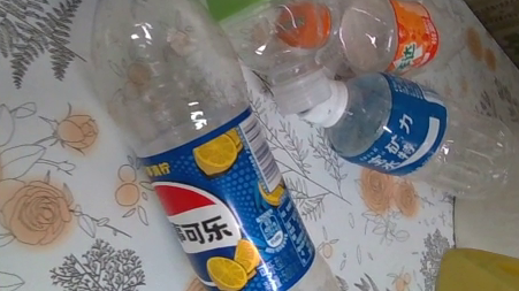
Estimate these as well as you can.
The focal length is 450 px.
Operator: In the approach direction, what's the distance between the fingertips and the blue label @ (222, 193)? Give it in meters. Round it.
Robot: About 0.08 m.
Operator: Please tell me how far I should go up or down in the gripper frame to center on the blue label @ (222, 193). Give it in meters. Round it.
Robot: Down: 0.04 m.
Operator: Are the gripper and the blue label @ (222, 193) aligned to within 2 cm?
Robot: No.
